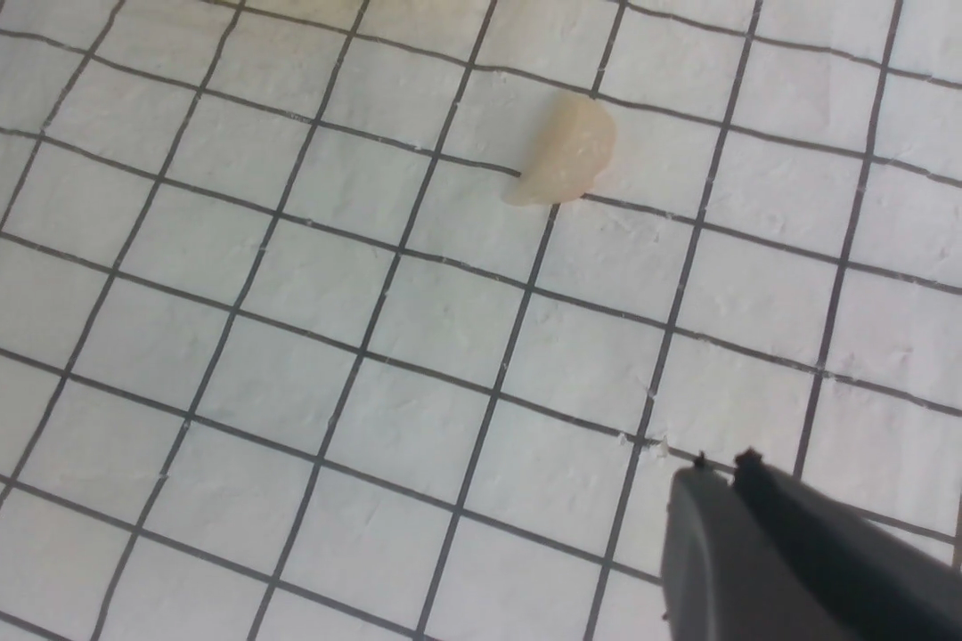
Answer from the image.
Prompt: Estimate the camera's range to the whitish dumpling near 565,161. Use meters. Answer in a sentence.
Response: Seen from the camera, the whitish dumpling near 565,161 lies at a depth of 0.289 meters.

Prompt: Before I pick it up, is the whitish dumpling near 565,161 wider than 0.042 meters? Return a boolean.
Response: False

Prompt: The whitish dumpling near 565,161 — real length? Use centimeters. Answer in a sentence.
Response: The estimate for the length of the whitish dumpling near 565,161 is 4.4 centimeters.

